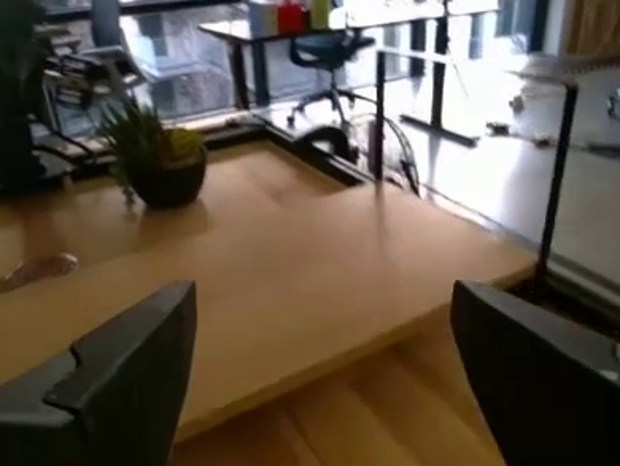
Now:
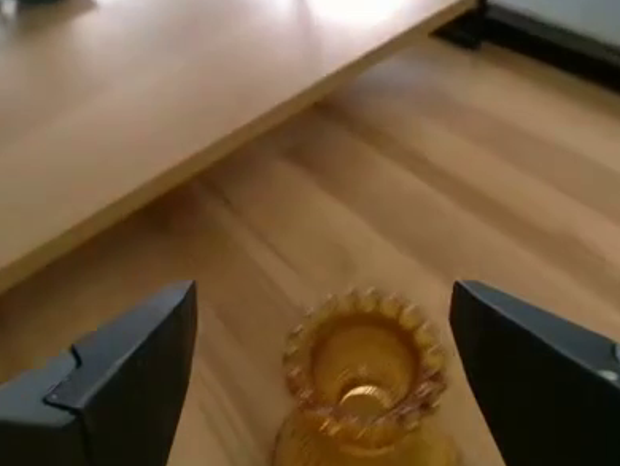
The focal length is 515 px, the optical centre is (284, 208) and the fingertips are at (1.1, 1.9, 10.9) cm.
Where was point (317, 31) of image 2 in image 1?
[396, 279]
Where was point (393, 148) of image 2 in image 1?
[452, 396]
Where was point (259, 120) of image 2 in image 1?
[342, 355]
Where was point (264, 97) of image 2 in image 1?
[348, 335]
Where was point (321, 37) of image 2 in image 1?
[399, 286]
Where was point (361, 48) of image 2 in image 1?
[432, 302]
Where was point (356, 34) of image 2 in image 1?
[429, 288]
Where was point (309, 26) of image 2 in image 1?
[389, 274]
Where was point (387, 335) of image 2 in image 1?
out of view
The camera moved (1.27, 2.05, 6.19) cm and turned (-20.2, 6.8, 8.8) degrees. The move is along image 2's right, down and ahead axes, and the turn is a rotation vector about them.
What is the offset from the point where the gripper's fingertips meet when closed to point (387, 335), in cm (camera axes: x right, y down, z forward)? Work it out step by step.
Same point in image 1: out of view, so can't triangulate
Estimated depth ≈ 13.7 cm
Right of the camera = (x - centre x) · depth / focal length = (387 - 284) · 13.7 / 515 = 2.7 cm
Down from the camera = (y - centre y) · depth / focal length = (335 - 208) · 13.7 / 515 = 3.4 cm
Offset = (right, down, depth) - fingertips = (2.7, 3.4, 13.7) - (1.1, 1.9, 10.9) = (1.6, 1.5, 2.8) cm
If I closed now, would that point be between the fingertips? no
